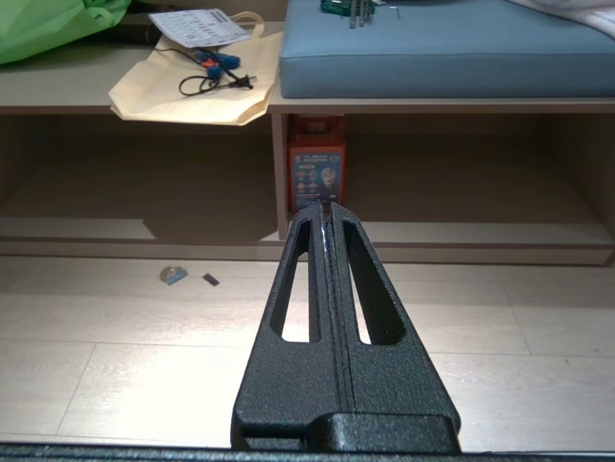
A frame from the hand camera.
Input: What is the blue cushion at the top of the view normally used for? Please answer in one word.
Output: Sitting
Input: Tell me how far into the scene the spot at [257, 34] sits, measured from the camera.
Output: 106.3 centimetres
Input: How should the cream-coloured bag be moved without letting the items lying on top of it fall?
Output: Remove the paper and the cable from on top of it first, then lift the bag by its handle.
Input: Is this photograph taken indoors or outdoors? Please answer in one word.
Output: Indoors
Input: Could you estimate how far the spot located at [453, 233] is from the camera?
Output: 103.6 centimetres
